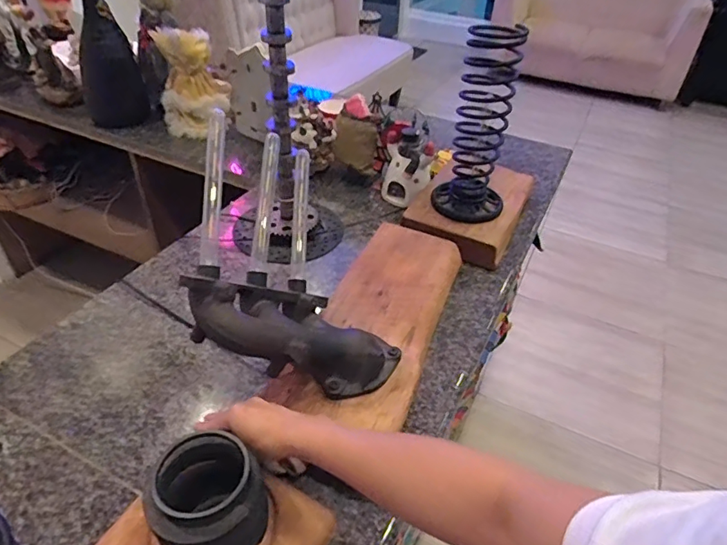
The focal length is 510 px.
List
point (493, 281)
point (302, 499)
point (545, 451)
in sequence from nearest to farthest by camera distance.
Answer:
1. point (302, 499)
2. point (493, 281)
3. point (545, 451)

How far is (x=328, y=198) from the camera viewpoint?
1135 millimetres

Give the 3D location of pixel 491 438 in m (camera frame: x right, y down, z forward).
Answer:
(0.438, 0.567, 1.736)

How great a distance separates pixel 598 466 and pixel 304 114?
1.443 m

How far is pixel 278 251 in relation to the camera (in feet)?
3.191

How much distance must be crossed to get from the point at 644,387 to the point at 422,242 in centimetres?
155.3

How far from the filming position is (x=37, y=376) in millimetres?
726

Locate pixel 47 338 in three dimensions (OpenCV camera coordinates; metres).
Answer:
(-0.482, 0.101, 0.782)

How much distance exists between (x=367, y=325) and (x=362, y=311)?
0.036m

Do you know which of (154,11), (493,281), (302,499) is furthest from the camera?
(154,11)

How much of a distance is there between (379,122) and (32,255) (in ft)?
5.877

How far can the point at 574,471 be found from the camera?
166.6cm

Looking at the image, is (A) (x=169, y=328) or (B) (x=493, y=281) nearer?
(A) (x=169, y=328)

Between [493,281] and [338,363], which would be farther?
[493,281]

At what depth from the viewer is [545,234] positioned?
9.141 ft

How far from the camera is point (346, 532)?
1.878 feet

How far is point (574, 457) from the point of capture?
1.704 m

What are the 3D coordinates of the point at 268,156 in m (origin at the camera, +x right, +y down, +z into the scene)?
(-0.125, -0.154, 0.673)

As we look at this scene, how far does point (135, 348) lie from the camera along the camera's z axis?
773 millimetres

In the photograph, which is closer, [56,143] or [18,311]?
[56,143]

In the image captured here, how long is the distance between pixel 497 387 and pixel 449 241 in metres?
1.159

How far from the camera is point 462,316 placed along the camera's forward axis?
2.823 feet

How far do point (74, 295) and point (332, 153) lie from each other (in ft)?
5.079
